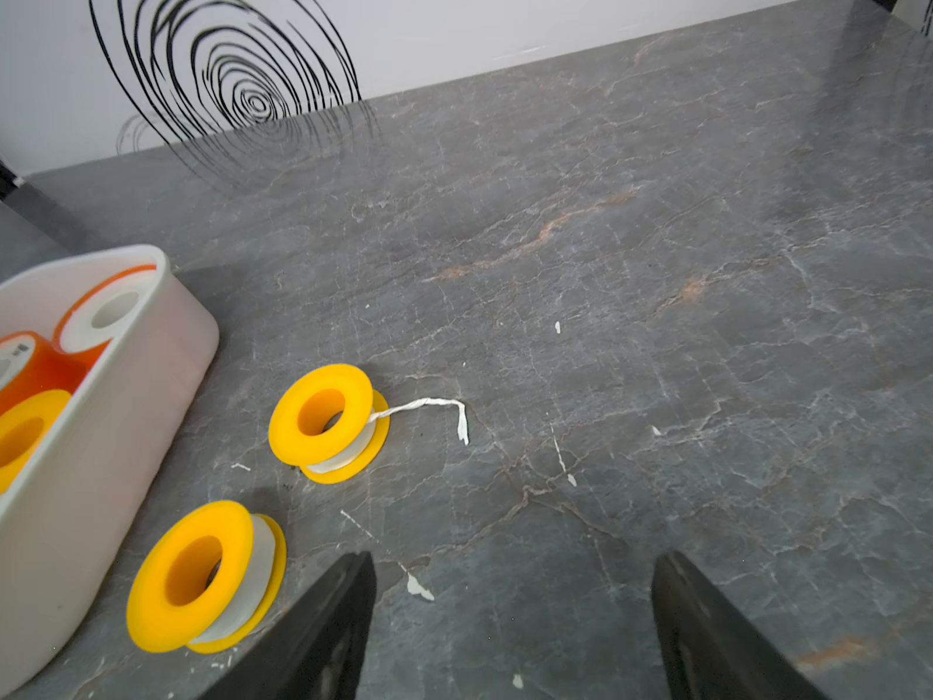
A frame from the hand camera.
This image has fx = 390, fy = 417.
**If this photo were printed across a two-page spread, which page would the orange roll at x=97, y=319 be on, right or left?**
Left.

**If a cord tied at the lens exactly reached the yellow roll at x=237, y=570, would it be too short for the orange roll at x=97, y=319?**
Yes.

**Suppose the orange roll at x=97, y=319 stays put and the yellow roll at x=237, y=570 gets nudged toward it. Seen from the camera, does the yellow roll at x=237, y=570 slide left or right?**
Left.

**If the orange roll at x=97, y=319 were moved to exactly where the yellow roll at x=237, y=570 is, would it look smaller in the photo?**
No.

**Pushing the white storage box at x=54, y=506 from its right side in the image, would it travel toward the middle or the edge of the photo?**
The edge.

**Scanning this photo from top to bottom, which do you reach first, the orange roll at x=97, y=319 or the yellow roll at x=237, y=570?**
The orange roll.

